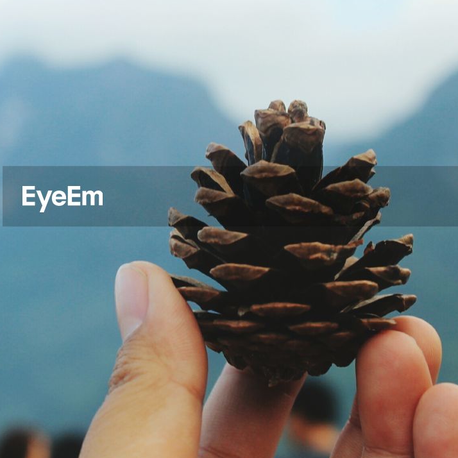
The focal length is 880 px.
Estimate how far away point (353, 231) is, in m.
0.202
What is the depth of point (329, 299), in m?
0.192
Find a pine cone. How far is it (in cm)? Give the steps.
Pixel: (289, 251)
Edge pixels: (269, 106), (309, 372)
Apparent size = √((309 − 269)² + (372 − 106)²) = 269 px
True size ≈ 6.0 cm
Distance from the camera = focal length × true size ÷ apparent size = 880 × 6.0 ÷ 269 = 19.6 cm
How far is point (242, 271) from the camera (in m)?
0.190
